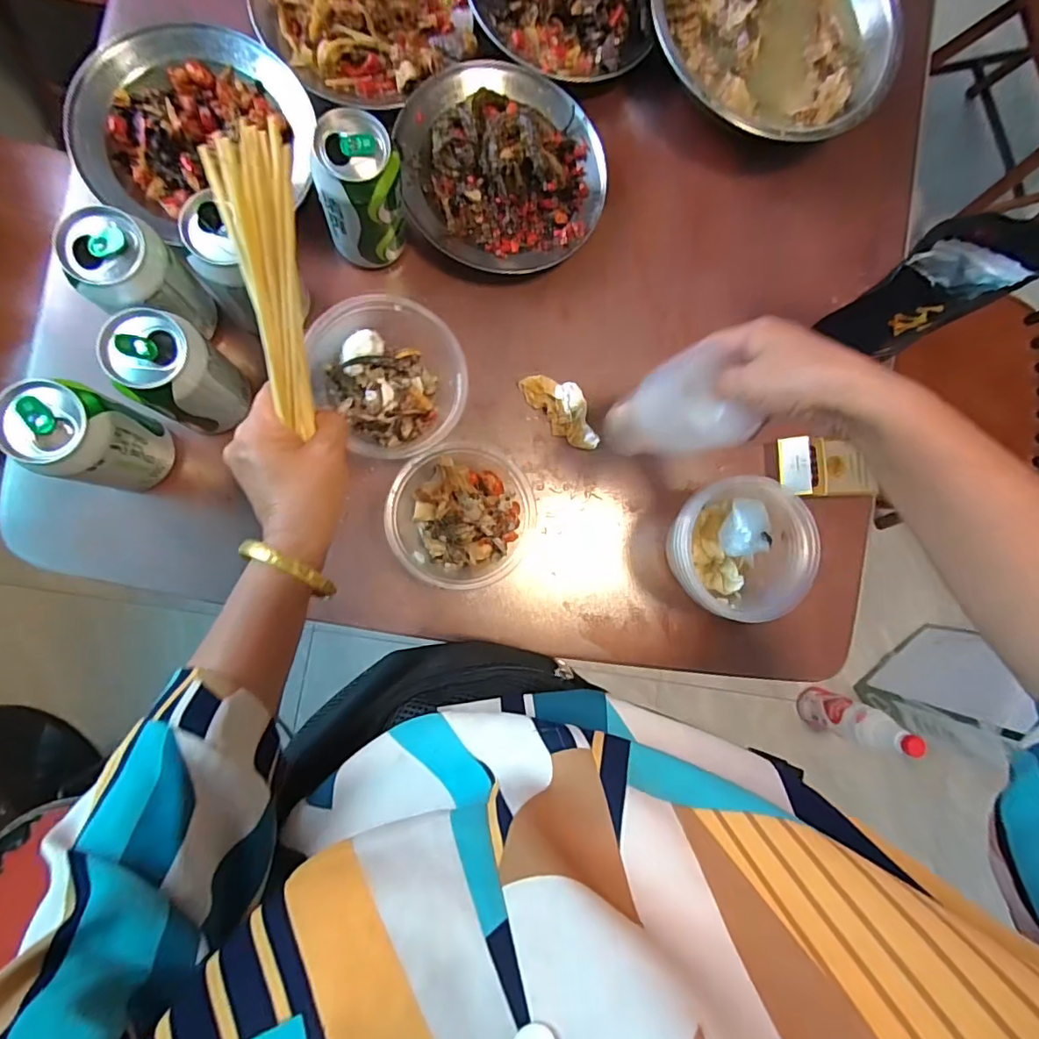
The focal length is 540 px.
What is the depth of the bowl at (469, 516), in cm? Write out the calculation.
Edge pixels: (383, 519), (535, 519)
Physical size ≈ 13.2 cm
Size in pixels = 535 − 383 = 152 px
Depth = focal length × physical size ÷ size in pixels = 540 × 13.2 ÷ 152 = 46.9 cm
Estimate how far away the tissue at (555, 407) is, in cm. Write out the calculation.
Edge pixels: (536, 375), (596, 449)
Physical size ≈ 8.9 cm
Size in pixels = √((596 − 536)² + (449 − 375)²) = 95 px
Depth = focal length × physical size ÷ size in pixels = 540 × 8.9 ÷ 95 = 50.6 cm
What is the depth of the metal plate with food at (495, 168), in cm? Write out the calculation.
Edge pixels: (401, 168), (607, 168)
Physical size ≈ 18.8 cm
Size in pixels = 607 − 401 = 206 px
Depth = focal length × physical size ÷ size in pixels = 540 × 18.8 ÷ 206 = 49.3 cm
